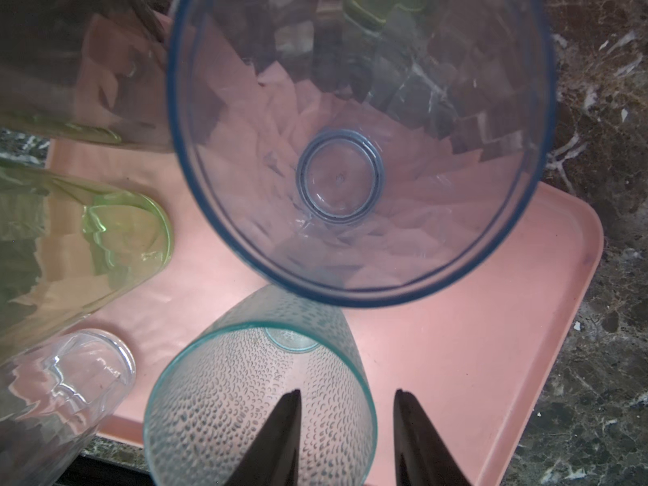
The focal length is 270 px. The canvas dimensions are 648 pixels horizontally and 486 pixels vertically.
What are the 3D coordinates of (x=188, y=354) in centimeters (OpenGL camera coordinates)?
(-4.5, -3.5, -9.4)

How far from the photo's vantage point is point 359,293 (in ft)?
0.209

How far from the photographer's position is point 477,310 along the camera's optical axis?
0.206 metres

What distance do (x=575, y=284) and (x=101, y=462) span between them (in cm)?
40.0

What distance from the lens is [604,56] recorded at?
0.614 feet

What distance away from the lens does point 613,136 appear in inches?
7.61

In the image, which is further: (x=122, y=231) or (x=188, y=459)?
(x=122, y=231)

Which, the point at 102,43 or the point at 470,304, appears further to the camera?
the point at 470,304

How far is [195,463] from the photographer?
3.99 inches

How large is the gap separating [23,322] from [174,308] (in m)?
0.107

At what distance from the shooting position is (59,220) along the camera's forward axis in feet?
0.387

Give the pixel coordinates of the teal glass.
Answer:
(220, 400)

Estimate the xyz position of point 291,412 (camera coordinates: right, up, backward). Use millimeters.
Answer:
(-9, -48, -82)

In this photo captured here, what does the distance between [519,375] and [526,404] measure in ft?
0.071

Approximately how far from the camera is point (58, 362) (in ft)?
0.695

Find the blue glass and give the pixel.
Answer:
(359, 147)

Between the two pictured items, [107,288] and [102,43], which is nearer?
[102,43]

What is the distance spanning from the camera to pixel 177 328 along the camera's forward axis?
211 millimetres

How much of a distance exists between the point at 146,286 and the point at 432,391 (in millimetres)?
233
